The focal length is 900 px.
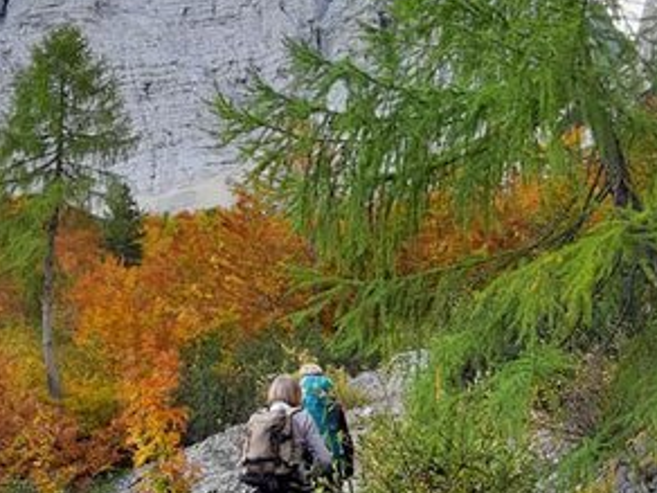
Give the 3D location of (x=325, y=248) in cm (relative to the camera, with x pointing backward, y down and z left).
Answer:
(-721, 1, 4)

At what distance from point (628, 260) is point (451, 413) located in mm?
1701

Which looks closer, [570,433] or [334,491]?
[334,491]

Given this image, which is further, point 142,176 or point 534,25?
point 142,176

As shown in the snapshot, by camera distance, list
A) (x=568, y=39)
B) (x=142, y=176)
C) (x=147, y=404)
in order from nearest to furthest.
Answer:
(x=568, y=39) < (x=147, y=404) < (x=142, y=176)

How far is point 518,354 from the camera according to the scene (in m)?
7.19

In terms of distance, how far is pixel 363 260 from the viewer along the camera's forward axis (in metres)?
7.66

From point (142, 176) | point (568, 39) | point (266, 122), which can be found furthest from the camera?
point (142, 176)

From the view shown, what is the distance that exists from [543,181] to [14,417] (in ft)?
40.1

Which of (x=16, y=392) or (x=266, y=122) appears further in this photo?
(x=16, y=392)

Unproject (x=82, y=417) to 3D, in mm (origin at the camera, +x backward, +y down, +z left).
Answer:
(-16922, 3163, 4614)

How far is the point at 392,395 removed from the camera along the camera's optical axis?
1228cm

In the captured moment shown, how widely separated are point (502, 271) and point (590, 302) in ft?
3.99

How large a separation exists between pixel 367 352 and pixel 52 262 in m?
12.9

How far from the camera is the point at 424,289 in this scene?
24.3 ft

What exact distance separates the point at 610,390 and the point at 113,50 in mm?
74001

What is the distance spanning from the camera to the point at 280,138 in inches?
274

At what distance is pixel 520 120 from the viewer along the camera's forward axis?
20.2ft

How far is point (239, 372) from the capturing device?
16.7 metres

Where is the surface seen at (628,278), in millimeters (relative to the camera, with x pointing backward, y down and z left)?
(-6866, 201, -2158)

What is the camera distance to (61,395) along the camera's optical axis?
17645 millimetres

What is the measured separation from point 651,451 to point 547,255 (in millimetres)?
1403

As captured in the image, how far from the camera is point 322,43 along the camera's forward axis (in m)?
78.3
